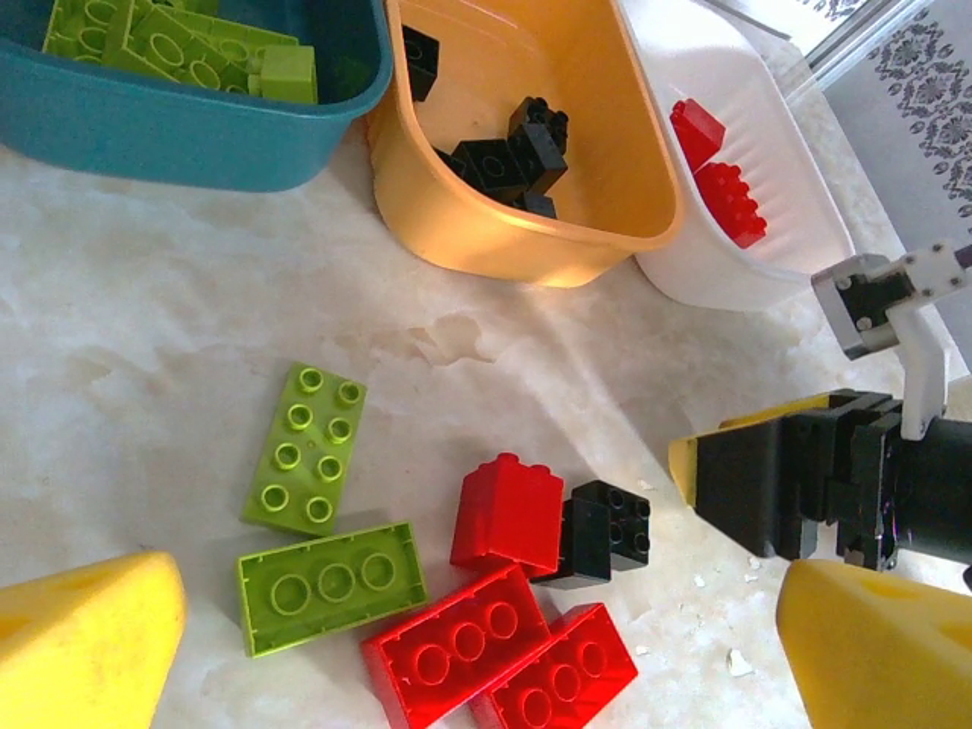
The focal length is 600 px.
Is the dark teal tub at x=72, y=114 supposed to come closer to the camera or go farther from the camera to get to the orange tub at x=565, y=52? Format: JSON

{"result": "farther"}

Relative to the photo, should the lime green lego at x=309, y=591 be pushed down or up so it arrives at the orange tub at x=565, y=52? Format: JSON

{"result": "up"}

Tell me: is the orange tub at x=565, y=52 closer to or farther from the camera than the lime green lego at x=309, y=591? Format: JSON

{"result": "farther"}

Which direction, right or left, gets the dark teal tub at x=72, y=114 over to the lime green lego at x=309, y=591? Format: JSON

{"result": "right"}

